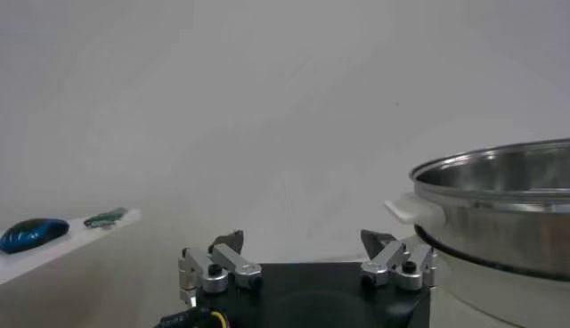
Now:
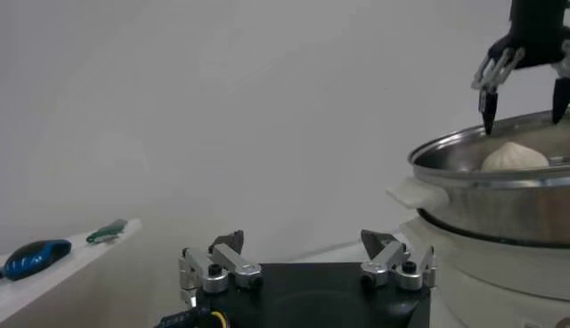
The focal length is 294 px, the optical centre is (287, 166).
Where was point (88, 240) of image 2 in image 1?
[85, 223]
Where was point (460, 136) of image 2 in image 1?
[466, 158]
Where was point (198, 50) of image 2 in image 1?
[214, 48]
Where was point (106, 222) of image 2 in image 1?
[106, 209]
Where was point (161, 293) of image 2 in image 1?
[153, 286]
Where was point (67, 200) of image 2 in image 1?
[72, 182]
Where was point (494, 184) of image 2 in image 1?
[496, 205]
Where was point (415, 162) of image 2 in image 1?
[416, 178]
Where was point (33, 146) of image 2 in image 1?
[47, 127]
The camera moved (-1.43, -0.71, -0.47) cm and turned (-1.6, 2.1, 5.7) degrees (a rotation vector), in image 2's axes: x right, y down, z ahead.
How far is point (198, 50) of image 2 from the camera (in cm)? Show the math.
Same point in image 1: (214, 48)
Lens distortion: small
With the camera's turn undone = (214, 48) rotated by (1.6, -2.1, -5.7) degrees = (189, 46)
Parallax in x = 189 − 198 = -9 px, too small to triangulate
Estimated depth ≈ 60.8 cm
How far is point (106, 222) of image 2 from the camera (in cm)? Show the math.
Same point in image 1: (106, 209)
Lens distortion: small
With the camera's turn undone = (106, 209) rotated by (1.6, -2.1, -5.7) degrees = (97, 220)
Parallax in x = 97 − 106 = -9 px, too small to triangulate
Estimated depth ≈ 66.6 cm
